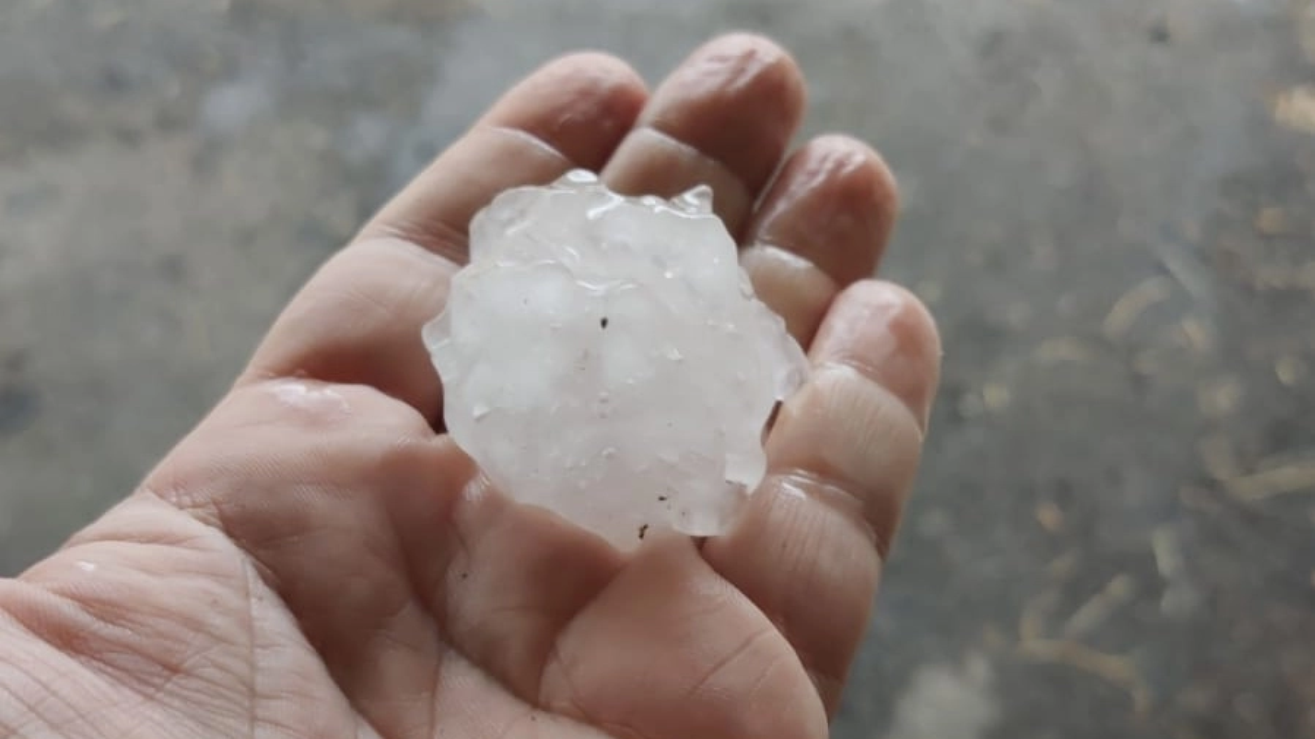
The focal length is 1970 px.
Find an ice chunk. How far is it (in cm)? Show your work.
Location: (612, 359)
Edges: (486, 209), (737, 508)
Size in the image = √((737 - 486)² + (508 - 209)²) = 390 px
Real size ≈ 4.5 cm
Depth = focal length · real size / size in the image = 1970 · 4.5 / 390 = 22.7 cm
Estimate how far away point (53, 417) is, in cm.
31.0
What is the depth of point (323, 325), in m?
0.243
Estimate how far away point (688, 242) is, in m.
0.235
